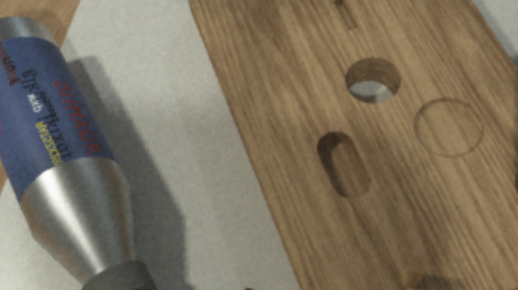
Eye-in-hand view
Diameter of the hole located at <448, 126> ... 1.2 inches
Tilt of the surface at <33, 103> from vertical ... 80°
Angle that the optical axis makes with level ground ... 63°
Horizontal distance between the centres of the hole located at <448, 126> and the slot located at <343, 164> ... 2.0 inches
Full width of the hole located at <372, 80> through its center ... 1.0 inches
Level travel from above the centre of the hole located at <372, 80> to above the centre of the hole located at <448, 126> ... 1.7 inches
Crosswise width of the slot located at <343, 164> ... 0.7 inches
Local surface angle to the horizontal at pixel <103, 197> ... 43°
